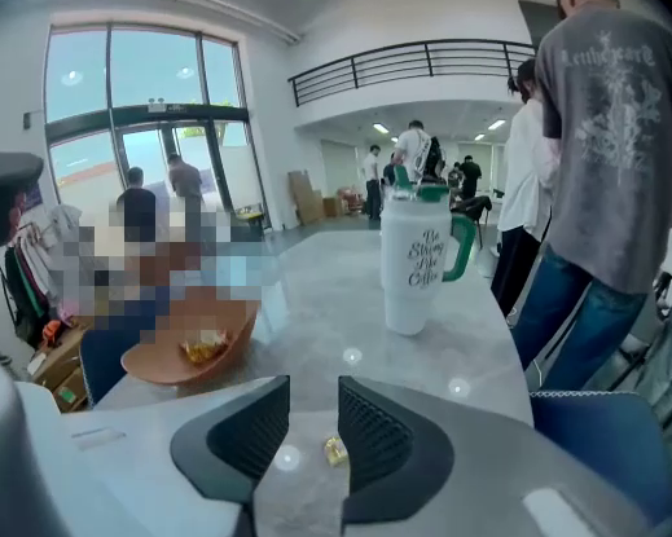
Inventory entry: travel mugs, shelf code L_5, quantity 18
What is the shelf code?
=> The shelf code for the travel mugs is L_5.
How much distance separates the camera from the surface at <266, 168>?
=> 3.64 m
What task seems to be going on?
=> The gripper seems to be about to pick up a small gold-wrapped item, perhaps to put it in the brown bowl.
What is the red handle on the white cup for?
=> The cup's handle is green, not red; it's for holding the cup.
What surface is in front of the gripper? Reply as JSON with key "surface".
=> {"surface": "shiny pale grey tabletop"}
